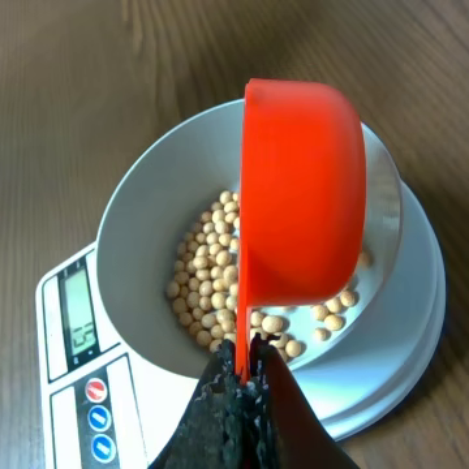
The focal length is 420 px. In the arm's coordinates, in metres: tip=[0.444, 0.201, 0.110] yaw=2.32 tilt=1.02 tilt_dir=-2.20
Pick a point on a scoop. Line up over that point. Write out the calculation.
Scoop: pixel (302, 164)
Spot straight below the gripper: (310, 443)
Gap right in the picture ≈ 0.022 m
Gap up in the picture ≈ 0.044 m
Picture right, in the arm's axes = (cos(yaw), sin(yaw)) = (cos(2.32), sin(2.32)) = (-0.681, 0.732)
Picture up, in the arm's axes = (-sin(yaw), cos(yaw)) = (-0.732, -0.681)
Move = gap right * picture right + gap up * picture up = 0.022 * (-0.681, 0.732) + 0.044 * (-0.732, -0.681) = (-0.047, -0.014) m
New position = tip + move = (0.444, 0.201) + (-0.047, -0.014) = (0.397, 0.187) m
Length of the move = sqrt((-0.047)^2 + (-0.014)^2) = 0.049 m
Lined up before the move (within 0.02 m)? 0.049 >= 0.02, so no
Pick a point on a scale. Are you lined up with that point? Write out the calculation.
Scale: pixel (113, 401)
Spot straight below the gripper: (310, 443)
Gap right in the picture ≈ -0.094 m
Gap up in the picture ≈ 0.019 m
Picture right, in the arm's axes = (cos(yaw), sin(yaw)) = (cos(2.32), sin(2.32)) = (-0.681, 0.732)
Picture up, in the arm's axes = (-sin(yaw), cos(yaw)) = (-0.732, -0.681)
Move = gap right * picture right + gap up * picture up = -0.094 * (-0.681, 0.732) + 0.019 * (-0.732, -0.681) = (0.050, -0.082) m
New position = tip + move = (0.444, 0.201) + (0.050, -0.082) = (0.494, 0.119) m
Length of the move = sqrt(0.050^2 + (-0.082)^2) = 0.096 m
Lined up (within 0.02 m)? 0.096 >= 0.02, so no
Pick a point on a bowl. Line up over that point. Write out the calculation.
Bowl: pixel (186, 168)
Spot straight below the gripper: (310, 443)
Gap right in the picture ≈ -0.038 m
Gap up in the picture ≈ 0.112 m
Picture right, in the arm's axes = (cos(yaw), sin(yaw)) = (cos(2.32), sin(2.32)) = (-0.681, 0.732)
Picture up, in the arm's axes = (-sin(yaw), cos(yaw)) = (-0.732, -0.681)
Move = gap right * picture right + gap up * picture up = -0.038 * (-0.681, 0.732) + 0.112 * (-0.732, -0.681) = (-0.056, -0.104) m
New position = tip + move = (0.444, 0.201) + (-0.056, -0.104) = (0.388, 0.097) m
Length of the move = sqrt((-0.056)^2 + (-0.104)^2) = 0.118 m
Lined up before the move (within 0.02 m)? 0.118 >= 0.02, so no
